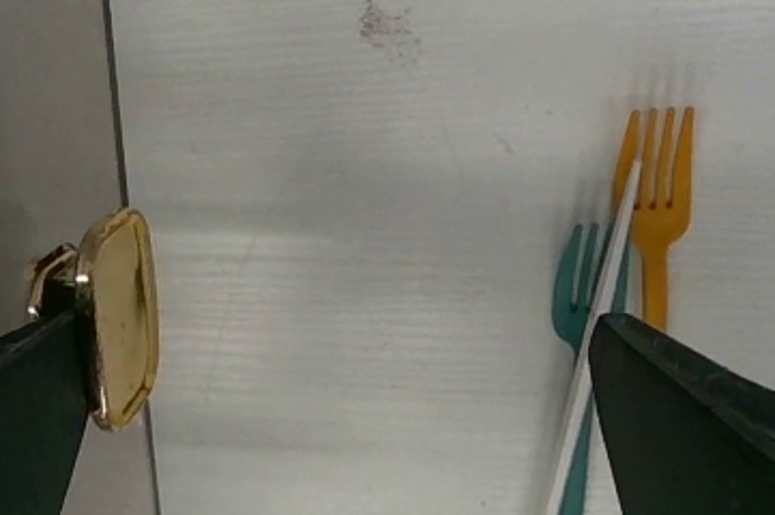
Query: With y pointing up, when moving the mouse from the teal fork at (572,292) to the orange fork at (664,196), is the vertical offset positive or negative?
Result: Positive
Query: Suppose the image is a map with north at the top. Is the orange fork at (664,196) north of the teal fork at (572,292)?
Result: Yes
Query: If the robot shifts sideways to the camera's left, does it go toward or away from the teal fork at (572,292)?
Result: Away from
